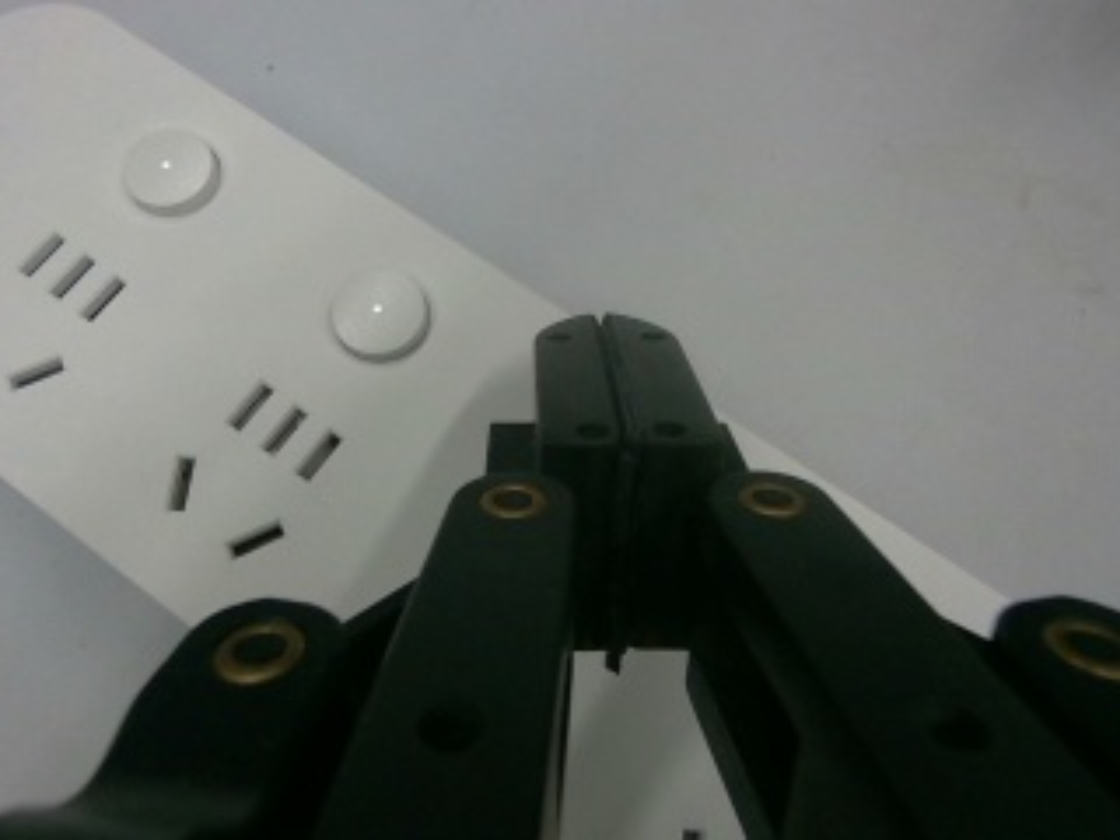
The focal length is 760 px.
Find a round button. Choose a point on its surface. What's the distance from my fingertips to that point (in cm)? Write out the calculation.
Where the fingertips would meet: pixel (579, 387), depth ≈ 10.8 cm
Round button: pixel (173, 166), depth ≈ 12.0 cm
Forward = object depth - fingertip depth = 12.0 - 10.8 = 1.2 cm
Right of the fingertips ≈ -6.4 cm
Down from the fingertips ≈ -3.6 cm
Distance = √(forward² + right² + down²) = √(1.2² + (-6.4)² + (-3.6)²) = 7.4 cm
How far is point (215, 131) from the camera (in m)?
0.12
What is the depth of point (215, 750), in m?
0.05
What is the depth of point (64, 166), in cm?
12.1
